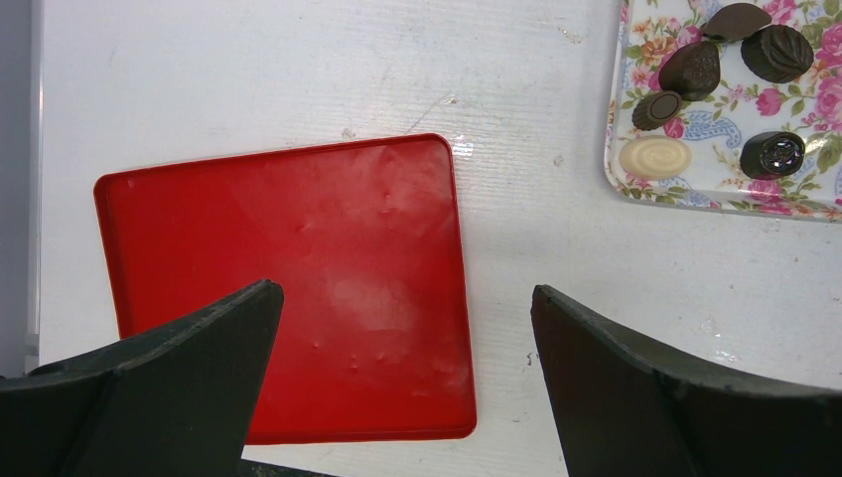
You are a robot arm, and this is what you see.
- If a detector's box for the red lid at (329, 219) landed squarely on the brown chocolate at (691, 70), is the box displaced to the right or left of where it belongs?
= right
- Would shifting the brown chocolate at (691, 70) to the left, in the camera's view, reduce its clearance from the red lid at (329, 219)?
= yes
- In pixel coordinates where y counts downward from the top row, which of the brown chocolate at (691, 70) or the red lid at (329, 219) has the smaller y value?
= the brown chocolate
